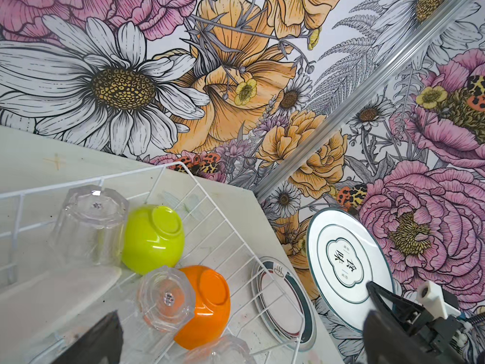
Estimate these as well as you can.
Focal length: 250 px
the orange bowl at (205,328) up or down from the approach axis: down
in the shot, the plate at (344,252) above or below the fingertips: above
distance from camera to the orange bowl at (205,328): 32.9 centimetres
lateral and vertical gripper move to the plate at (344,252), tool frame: 16.7 centimetres to the right and 18.0 centimetres down
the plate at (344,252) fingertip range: 35.0 centimetres
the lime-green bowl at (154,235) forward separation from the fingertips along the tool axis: 22.4 centimetres
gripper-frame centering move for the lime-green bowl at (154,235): 12.3 centimetres to the left and 12.6 centimetres down
